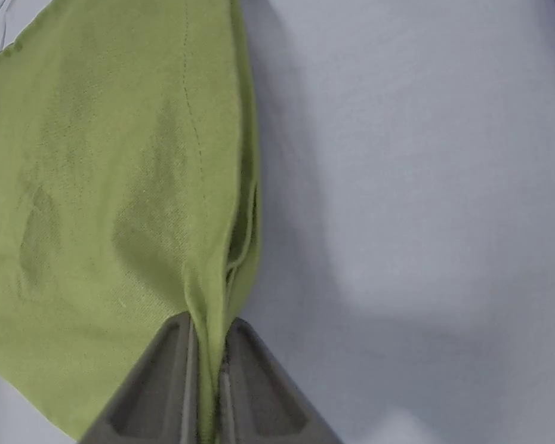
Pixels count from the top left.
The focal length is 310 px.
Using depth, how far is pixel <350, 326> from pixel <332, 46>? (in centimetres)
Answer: 8 centimetres
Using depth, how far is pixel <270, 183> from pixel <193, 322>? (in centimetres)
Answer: 5 centimetres
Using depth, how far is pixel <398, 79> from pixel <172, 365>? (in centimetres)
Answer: 9 centimetres
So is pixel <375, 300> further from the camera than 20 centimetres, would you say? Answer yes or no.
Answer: no
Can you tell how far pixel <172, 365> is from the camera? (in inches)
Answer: 3 inches
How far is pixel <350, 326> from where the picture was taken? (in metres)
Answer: 0.08 metres
